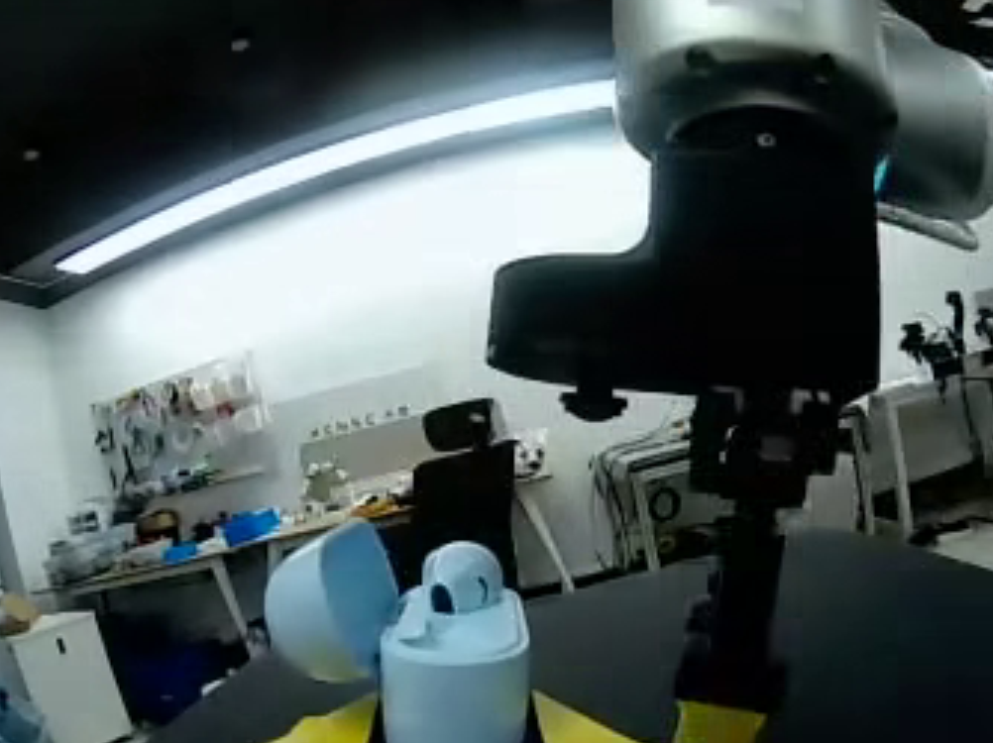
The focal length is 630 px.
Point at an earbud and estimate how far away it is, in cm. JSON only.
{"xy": [459, 575], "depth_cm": 10.7}
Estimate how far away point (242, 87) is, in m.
2.864
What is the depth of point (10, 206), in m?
2.985
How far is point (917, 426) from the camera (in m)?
2.905
